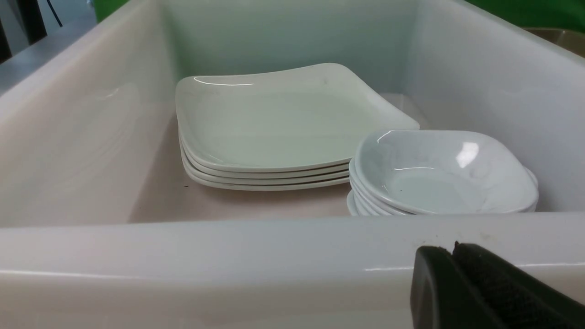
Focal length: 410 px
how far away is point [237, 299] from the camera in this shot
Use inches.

Maybe 4.9 in.

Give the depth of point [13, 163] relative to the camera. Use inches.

Somewhere near 9.4 in.

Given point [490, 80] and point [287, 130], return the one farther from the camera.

I think point [287, 130].

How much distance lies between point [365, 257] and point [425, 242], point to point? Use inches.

Roughly 0.8 in.

